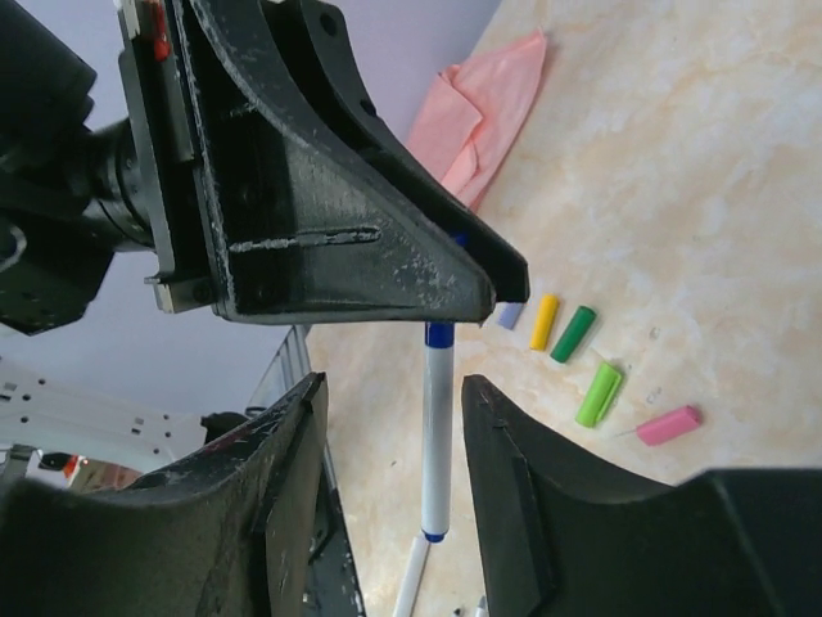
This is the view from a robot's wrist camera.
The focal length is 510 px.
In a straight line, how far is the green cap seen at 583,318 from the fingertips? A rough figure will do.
23cm
